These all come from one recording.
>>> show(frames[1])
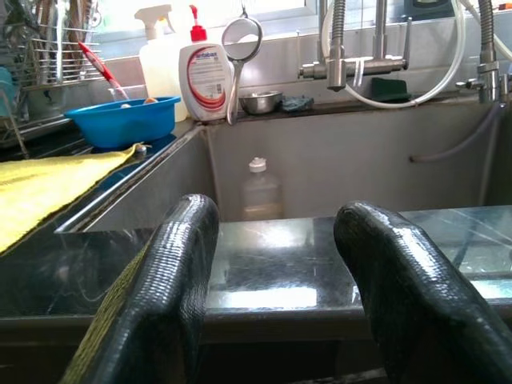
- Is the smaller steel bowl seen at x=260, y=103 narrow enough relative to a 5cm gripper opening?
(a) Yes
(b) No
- (a)
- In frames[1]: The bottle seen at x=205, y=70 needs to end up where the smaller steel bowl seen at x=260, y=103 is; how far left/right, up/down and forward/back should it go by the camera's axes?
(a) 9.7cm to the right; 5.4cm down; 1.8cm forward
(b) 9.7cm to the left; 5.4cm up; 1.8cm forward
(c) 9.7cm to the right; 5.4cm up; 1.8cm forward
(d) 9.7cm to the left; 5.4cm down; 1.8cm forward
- (a)
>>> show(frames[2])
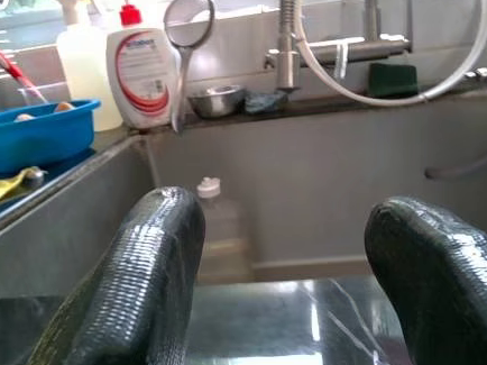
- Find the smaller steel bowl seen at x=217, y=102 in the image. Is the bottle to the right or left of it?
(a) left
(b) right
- (a)
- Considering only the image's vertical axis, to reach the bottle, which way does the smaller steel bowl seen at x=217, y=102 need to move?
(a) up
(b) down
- (a)
